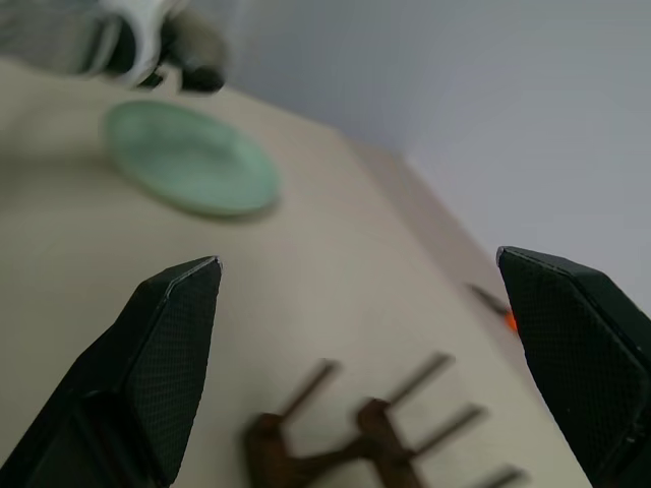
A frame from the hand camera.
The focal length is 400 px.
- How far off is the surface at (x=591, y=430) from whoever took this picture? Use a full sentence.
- The surface at (x=591, y=430) has a depth from the camera of 6.8 centimeters.
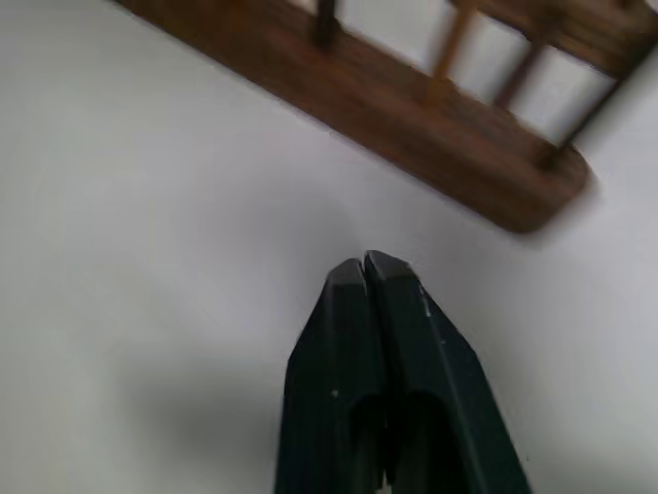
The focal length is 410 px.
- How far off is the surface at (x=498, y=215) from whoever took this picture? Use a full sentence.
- The surface at (x=498, y=215) has a depth from the camera of 12.7 centimeters.
